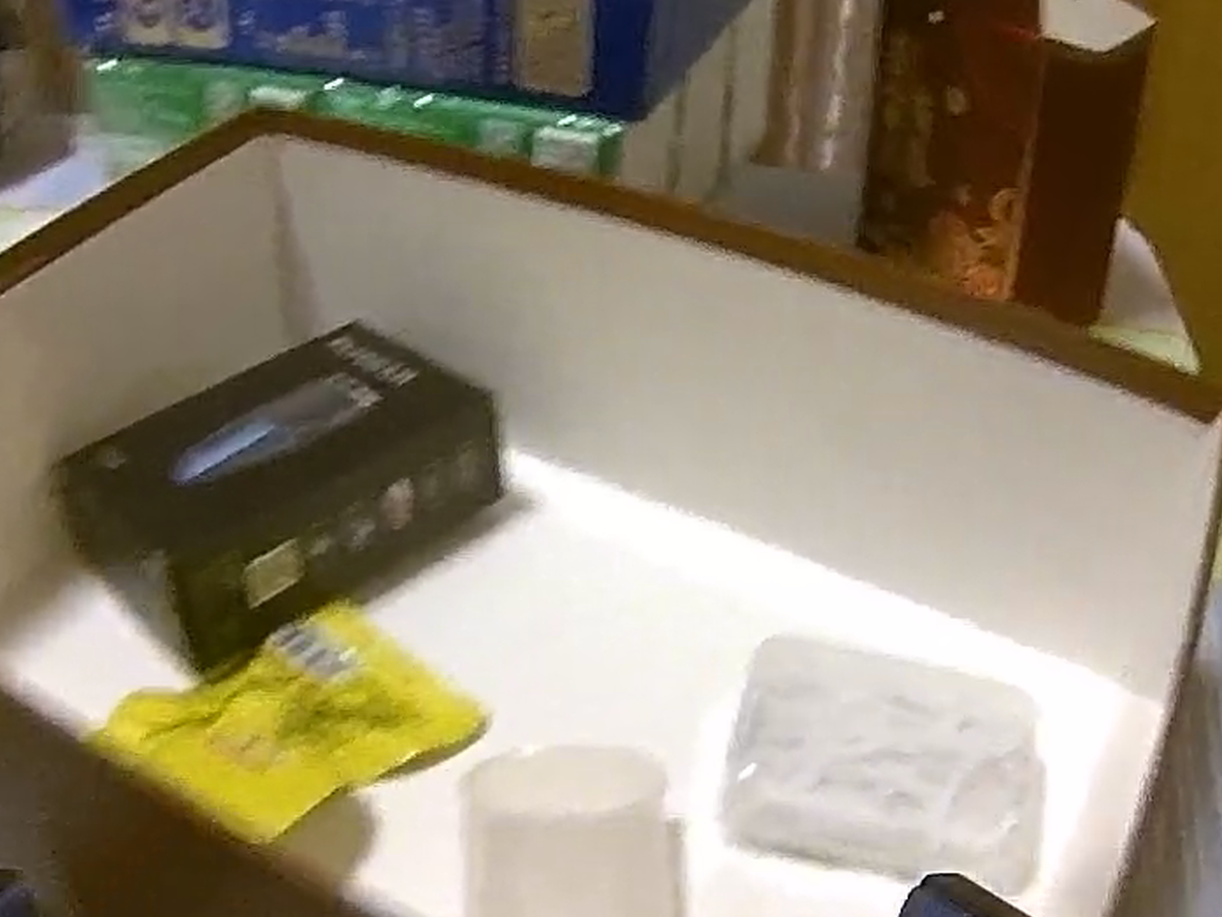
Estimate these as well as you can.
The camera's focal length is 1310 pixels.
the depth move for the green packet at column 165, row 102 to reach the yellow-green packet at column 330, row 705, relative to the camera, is closer
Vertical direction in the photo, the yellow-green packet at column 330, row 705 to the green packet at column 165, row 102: up.
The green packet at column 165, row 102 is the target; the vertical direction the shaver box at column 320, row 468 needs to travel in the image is up.
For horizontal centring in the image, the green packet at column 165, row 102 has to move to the right.
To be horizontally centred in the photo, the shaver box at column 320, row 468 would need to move right.
